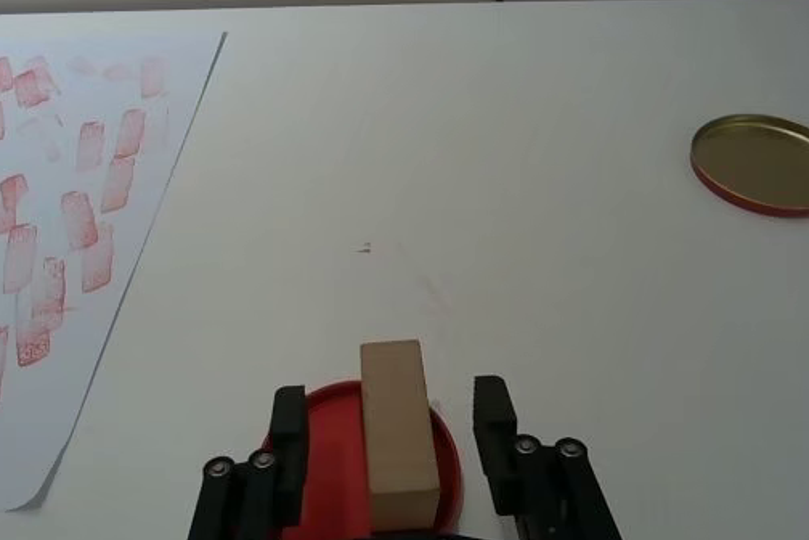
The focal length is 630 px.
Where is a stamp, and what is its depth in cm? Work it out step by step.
Position in the image: (395, 428)
Edge pixels: (364, 438), (431, 433)
Size in pixels = sqrt((431 - 364)^2 + (438 - 433)^2) = 67 px
True size ≈ 1.7 cm
Depth = focal length * true size / size in pixels = 630 * 1.7 / 67 = 16.0 cm
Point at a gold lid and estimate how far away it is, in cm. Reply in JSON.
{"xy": [771, 164], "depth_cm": 29.3}
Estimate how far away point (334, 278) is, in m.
0.265
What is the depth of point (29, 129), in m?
0.343
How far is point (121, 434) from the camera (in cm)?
22.1
